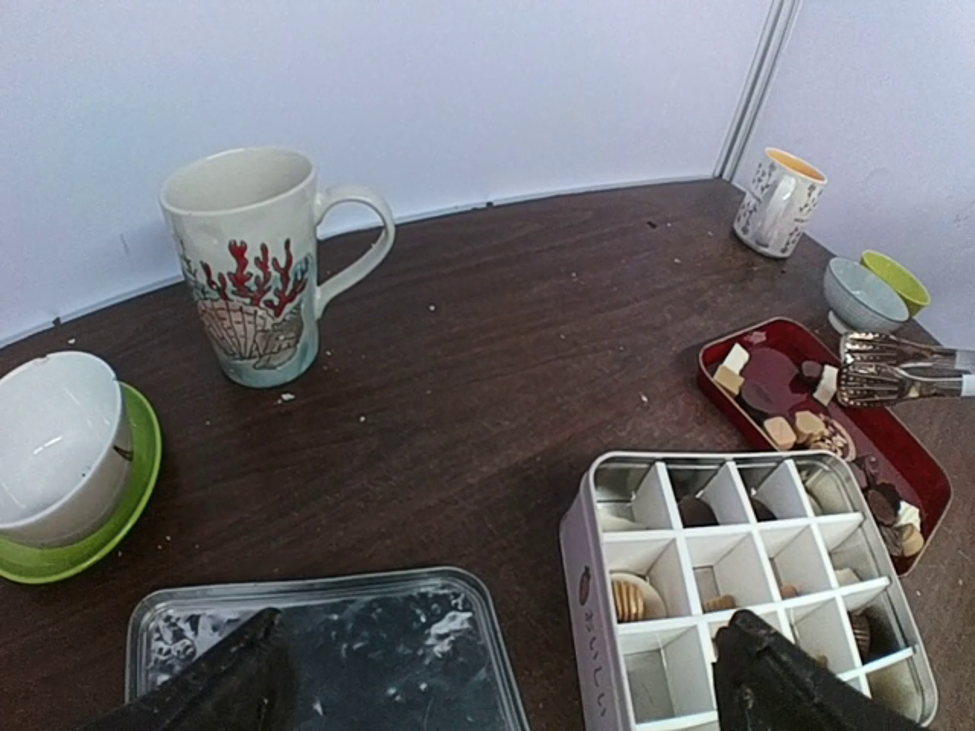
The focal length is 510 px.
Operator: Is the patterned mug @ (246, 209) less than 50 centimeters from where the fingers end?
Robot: Yes.
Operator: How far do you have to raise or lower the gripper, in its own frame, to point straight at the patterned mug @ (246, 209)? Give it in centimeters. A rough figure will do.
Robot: The up/down move of the end effector in its own frame that lines it up with the patterned mug @ (246, 209) is 7 centimeters up.
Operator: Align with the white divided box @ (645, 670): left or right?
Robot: Right, as far as I can tell.
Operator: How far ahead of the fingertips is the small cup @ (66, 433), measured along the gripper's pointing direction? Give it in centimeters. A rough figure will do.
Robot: 14 centimeters or so.
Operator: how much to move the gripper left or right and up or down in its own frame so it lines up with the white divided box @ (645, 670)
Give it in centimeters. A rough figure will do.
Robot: It's 7 centimeters right and 14 centimeters down in the gripper's frame.
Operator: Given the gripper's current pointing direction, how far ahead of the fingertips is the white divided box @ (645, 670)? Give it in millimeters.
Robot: Looks like 83 millimeters.
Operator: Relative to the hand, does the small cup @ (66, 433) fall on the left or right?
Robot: For the small cup @ (66, 433), it's left.
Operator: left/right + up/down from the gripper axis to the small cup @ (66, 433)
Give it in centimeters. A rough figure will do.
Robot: The sideways and vertical offset from the gripper's axis to the small cup @ (66, 433) is 27 centimeters left and 4 centimeters down.
